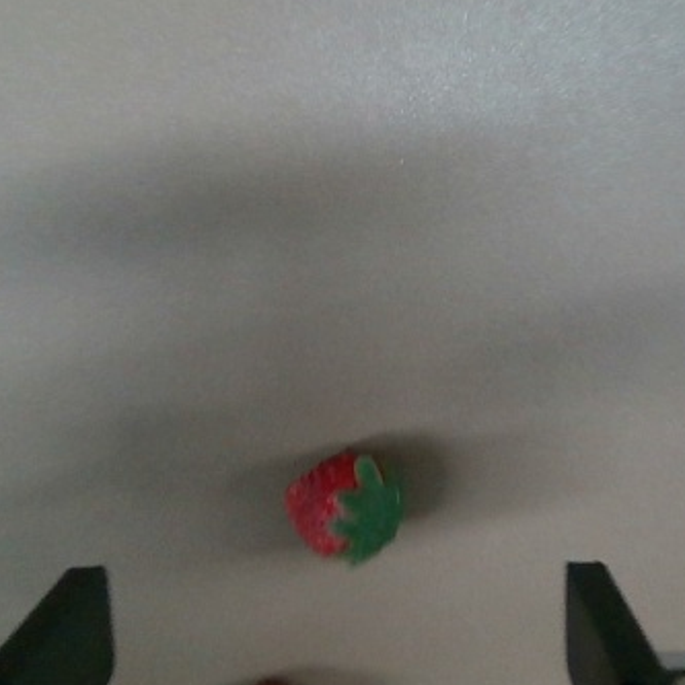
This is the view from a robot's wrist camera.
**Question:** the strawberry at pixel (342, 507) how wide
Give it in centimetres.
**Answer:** 3.1 centimetres

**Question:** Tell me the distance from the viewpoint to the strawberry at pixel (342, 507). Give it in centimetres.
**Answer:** 23.3 centimetres

